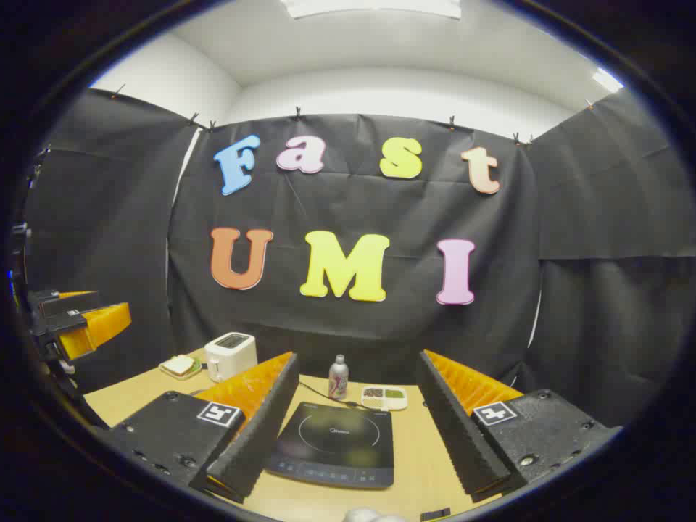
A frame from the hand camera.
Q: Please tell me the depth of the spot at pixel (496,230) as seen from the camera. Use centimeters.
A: 85.7 centimeters.
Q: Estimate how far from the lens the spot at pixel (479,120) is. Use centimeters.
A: 99.3 centimeters.
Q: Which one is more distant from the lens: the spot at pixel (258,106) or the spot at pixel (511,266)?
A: The spot at pixel (258,106).
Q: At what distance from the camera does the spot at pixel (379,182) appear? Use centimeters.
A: 97.8 centimeters.
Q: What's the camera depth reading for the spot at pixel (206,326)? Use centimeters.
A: 93.6 centimeters.
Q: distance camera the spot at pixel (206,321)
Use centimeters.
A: 93.1 centimeters.
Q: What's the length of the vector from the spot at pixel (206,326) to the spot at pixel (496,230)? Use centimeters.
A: 143.6 centimeters.
